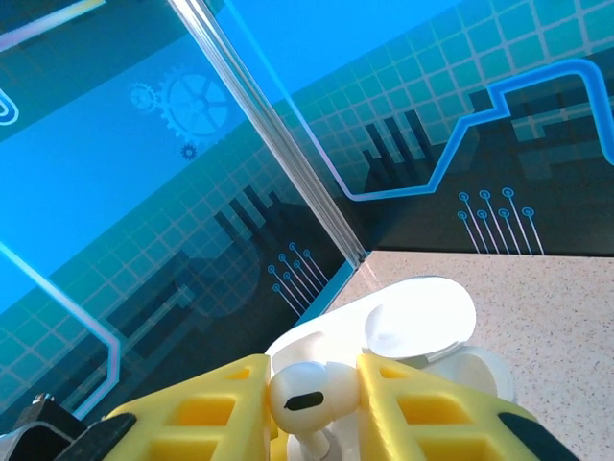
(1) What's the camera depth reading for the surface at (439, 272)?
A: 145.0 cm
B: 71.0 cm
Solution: B
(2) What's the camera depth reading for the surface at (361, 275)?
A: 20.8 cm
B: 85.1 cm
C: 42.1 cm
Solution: B
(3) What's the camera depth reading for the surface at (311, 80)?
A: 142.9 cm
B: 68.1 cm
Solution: B
